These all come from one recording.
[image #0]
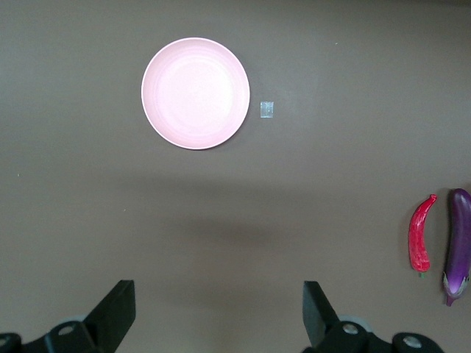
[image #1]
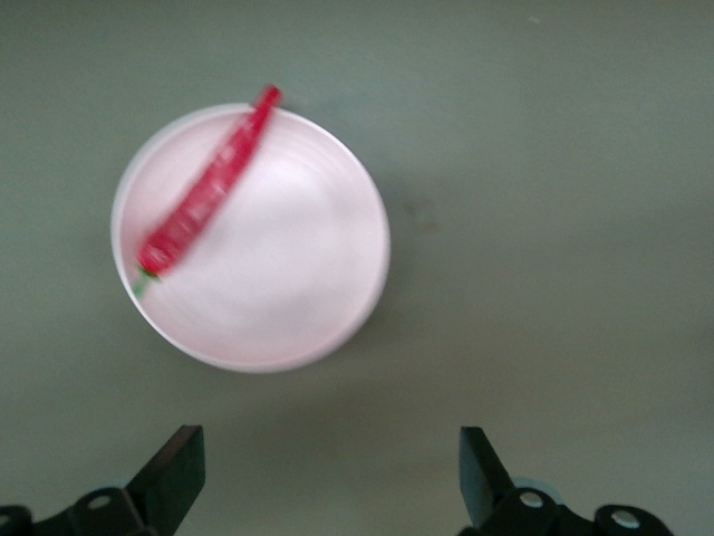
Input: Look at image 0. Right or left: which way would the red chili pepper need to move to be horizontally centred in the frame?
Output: left
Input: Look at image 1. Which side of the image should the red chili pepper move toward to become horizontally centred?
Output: right
